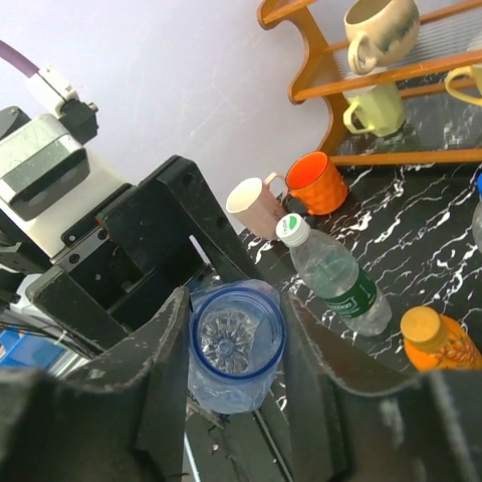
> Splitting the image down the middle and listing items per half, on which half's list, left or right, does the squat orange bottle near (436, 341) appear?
right
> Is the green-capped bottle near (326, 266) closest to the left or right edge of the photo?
right
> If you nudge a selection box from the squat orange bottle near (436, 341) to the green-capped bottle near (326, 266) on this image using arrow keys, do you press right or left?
left
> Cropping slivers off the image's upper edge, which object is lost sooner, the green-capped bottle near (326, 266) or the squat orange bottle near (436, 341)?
the green-capped bottle
